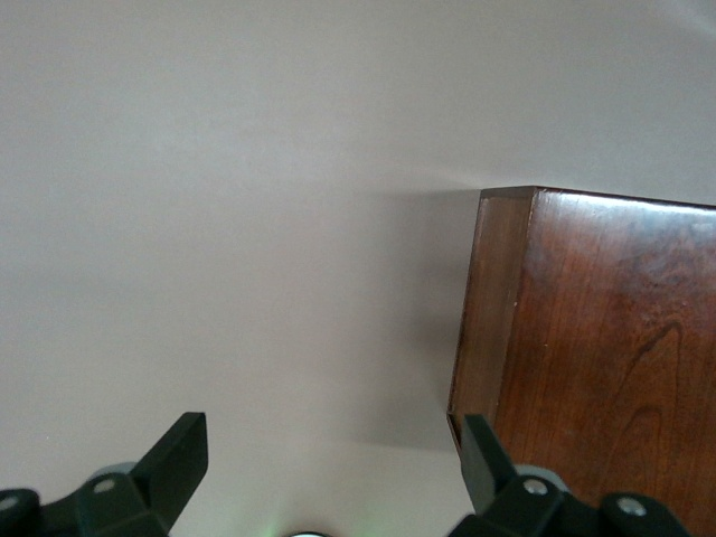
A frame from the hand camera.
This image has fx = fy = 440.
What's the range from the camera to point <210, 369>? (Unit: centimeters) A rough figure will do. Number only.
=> 67
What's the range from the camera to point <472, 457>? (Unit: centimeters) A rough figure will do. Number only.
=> 14
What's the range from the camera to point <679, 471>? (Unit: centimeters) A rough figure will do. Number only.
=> 44
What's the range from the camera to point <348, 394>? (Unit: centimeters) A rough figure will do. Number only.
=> 67
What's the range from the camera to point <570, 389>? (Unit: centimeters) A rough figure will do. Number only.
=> 43
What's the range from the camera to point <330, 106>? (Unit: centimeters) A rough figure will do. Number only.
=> 60
